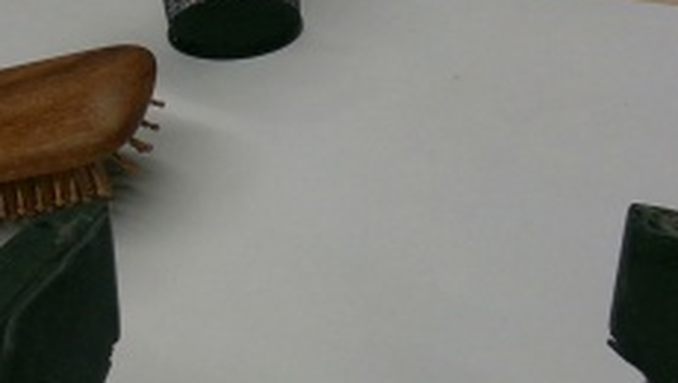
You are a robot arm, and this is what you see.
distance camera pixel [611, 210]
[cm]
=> 25.3
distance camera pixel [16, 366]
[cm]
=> 6.3
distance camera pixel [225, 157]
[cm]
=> 28.6
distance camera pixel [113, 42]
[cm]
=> 38.7
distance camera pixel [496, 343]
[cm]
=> 20.4
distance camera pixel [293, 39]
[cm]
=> 37.9
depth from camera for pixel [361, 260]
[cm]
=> 23.4
